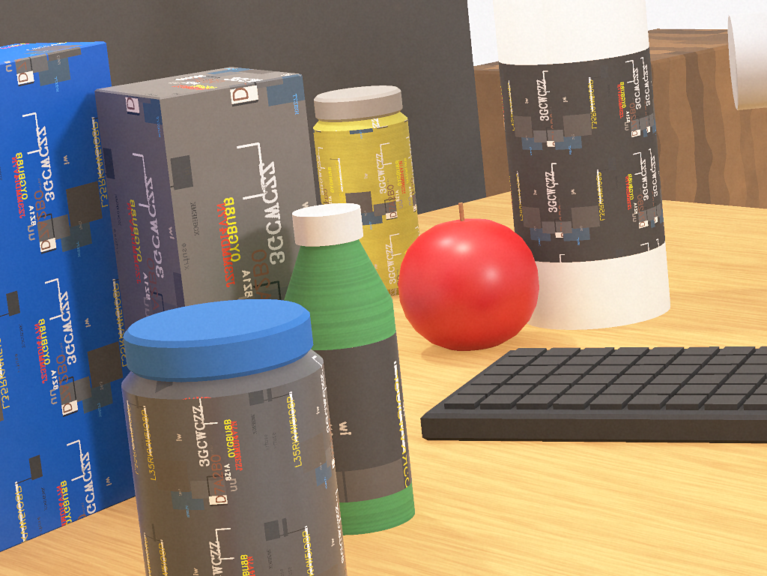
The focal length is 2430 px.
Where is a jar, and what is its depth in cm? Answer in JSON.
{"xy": [231, 442], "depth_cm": 86.0}
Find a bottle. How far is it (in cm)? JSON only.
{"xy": [355, 366], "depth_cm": 105.0}
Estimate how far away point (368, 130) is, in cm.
152.7
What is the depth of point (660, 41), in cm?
353.6
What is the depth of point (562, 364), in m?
1.264
